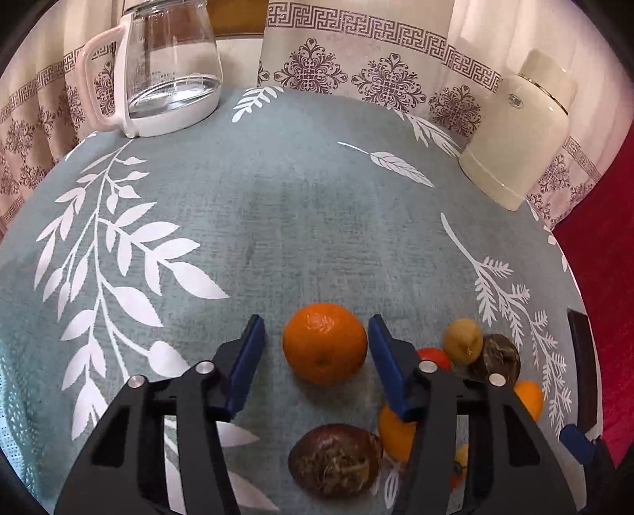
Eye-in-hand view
width of the orange, in m? Just the number.
0.038

Camera distance of the orange, in m? Just the number.
0.095

